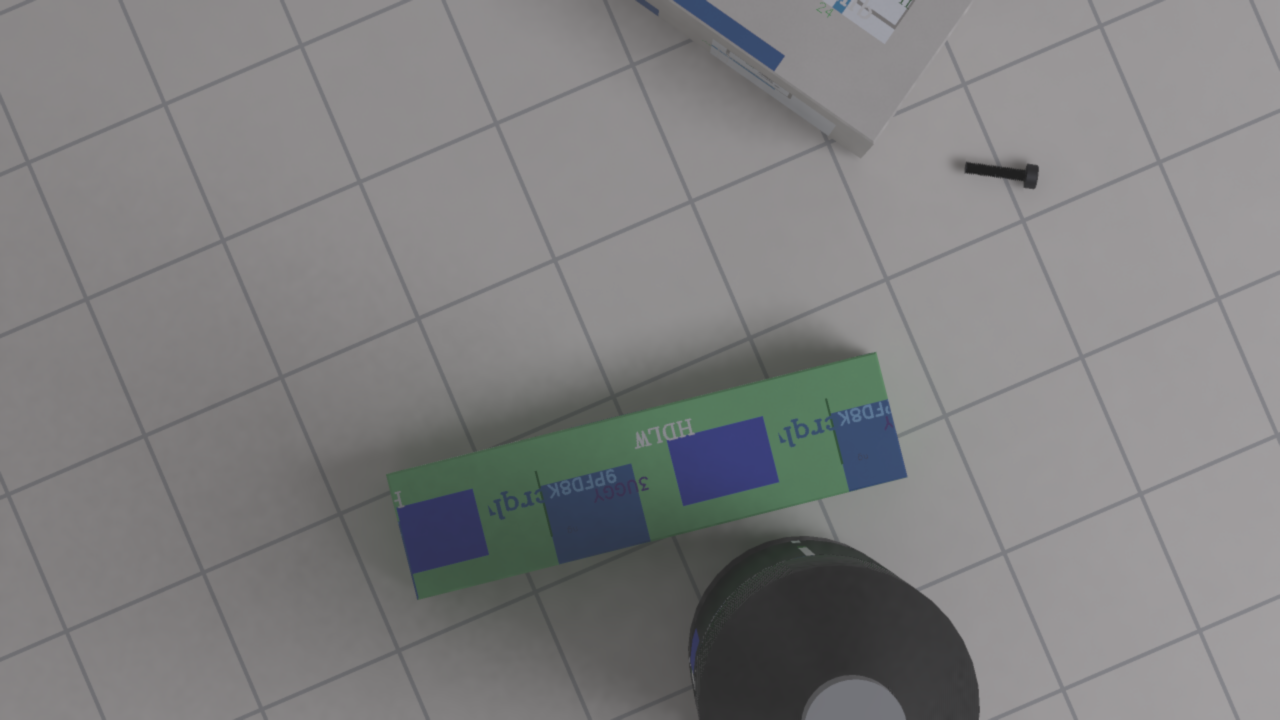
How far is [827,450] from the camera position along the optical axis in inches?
48.71

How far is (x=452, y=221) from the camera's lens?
1.276m

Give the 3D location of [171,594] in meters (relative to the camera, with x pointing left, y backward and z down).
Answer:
(0.179, -1.274, 0.090)

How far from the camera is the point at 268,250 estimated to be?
1.276 m

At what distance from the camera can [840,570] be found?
103.9cm

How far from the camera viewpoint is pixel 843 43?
1.204 m

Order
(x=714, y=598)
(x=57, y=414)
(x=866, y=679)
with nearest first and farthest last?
(x=866, y=679)
(x=714, y=598)
(x=57, y=414)

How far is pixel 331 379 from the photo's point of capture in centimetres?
127.5

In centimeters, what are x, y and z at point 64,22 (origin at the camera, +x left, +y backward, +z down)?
(22.1, -127.7, -12.9)

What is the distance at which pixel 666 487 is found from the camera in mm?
1237

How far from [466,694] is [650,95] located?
0.787 feet

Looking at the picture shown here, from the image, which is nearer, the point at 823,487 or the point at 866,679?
the point at 866,679

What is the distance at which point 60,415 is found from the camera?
1.275 metres

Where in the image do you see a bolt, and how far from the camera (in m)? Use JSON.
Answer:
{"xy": [1006, 173], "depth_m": 1.270}

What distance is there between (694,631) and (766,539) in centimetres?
7.1

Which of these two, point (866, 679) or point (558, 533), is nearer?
point (866, 679)

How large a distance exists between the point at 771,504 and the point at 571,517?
7.4 centimetres

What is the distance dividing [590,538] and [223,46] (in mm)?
237
